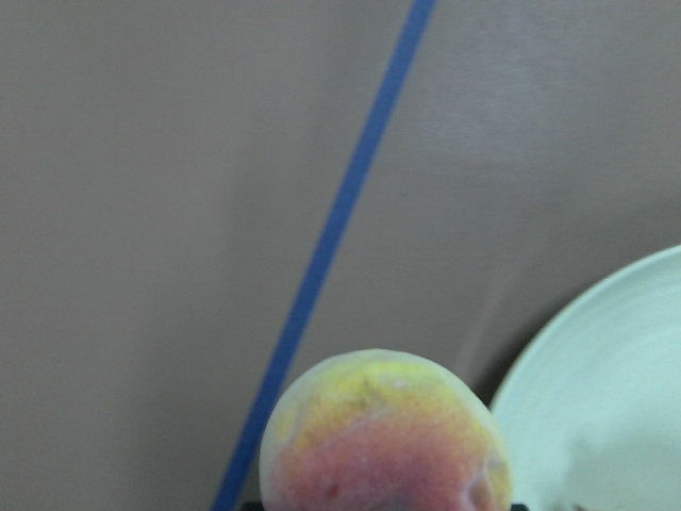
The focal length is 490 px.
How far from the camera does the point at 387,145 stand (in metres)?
0.236

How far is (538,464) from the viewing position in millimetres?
215

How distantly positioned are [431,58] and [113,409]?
0.229 meters

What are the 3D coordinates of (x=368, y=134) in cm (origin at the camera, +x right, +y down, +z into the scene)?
(1.3, -5.7, 23.6)

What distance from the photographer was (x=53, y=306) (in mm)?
242

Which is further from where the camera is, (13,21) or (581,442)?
(13,21)

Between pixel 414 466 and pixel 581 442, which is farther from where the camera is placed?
pixel 581 442

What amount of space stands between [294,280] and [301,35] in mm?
120

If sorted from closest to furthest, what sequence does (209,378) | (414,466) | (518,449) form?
(414,466), (518,449), (209,378)

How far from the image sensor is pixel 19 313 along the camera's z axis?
0.797 feet

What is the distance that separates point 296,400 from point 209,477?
10.8 cm

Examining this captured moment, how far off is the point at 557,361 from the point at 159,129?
0.701 feet

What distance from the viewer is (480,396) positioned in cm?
22.9

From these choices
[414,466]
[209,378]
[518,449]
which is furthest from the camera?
[209,378]

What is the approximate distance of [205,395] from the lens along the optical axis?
9.30 inches

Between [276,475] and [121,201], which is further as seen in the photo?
[121,201]

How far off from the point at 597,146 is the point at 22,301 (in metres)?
0.289

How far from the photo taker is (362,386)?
15.1 centimetres

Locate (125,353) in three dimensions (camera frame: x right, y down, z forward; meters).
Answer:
(-0.105, 0.049, 0.239)

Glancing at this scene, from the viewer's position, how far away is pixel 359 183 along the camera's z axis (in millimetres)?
236

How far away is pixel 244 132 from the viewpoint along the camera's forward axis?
239mm

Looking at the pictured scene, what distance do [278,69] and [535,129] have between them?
12.7cm

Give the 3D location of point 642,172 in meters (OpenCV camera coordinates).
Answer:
(0.141, -0.038, 0.229)
